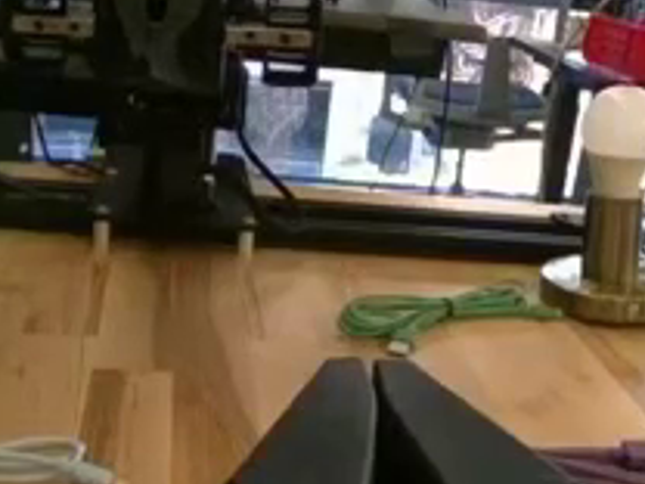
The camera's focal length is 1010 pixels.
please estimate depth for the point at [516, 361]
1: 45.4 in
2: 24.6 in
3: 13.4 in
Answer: 2
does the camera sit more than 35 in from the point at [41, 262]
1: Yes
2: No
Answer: 2
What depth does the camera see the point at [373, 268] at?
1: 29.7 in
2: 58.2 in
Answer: 1
